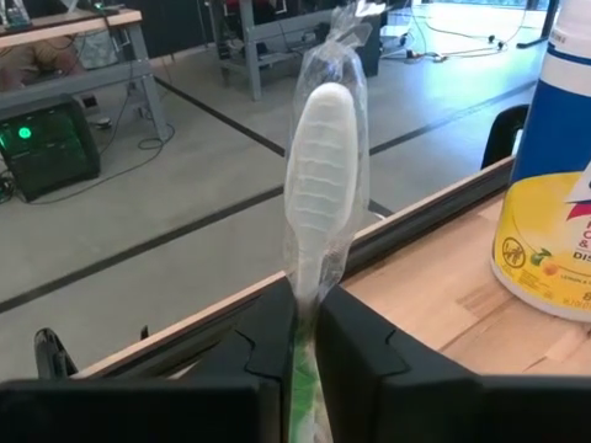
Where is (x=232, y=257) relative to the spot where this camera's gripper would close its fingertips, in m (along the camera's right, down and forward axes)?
(-0.288, 0.142, 1.656)

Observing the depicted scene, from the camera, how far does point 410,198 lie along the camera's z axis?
2.063m

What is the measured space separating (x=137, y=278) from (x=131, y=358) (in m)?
1.524

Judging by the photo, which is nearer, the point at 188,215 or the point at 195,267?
the point at 195,267

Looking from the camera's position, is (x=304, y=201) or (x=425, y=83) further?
(x=425, y=83)

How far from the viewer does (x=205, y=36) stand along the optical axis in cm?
479.5

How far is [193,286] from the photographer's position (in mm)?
1627

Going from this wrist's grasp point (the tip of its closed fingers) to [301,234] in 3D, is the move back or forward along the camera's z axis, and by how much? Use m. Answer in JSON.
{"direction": "back", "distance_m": 0.025}

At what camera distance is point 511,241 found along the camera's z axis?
1.024 feet

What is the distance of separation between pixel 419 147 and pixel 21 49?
100.76 inches

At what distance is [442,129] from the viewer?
8.954 ft

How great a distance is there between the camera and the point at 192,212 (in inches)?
82.74

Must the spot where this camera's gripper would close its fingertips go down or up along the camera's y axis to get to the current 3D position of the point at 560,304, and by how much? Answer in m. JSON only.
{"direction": "down", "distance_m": 0.040}

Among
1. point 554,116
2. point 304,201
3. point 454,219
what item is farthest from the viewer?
point 454,219

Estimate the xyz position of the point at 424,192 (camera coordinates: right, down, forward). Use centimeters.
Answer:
(65.6, -14.8, 209.7)

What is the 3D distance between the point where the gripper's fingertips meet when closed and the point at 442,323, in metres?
0.234

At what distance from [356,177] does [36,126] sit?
8.961 feet

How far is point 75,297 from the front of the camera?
5.287 feet

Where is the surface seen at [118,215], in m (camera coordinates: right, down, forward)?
(-0.969, -0.030, 2.117)

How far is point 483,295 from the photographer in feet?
1.080

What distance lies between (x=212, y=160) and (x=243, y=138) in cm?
35.8

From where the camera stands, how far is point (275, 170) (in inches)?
95.48

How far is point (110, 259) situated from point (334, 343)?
1948 millimetres

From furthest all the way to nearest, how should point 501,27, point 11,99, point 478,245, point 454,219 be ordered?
point 501,27
point 11,99
point 454,219
point 478,245

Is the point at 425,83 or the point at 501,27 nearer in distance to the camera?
the point at 425,83

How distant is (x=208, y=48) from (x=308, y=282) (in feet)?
18.066

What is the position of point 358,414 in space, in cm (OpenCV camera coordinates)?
(1.1, 3.3, 6.8)
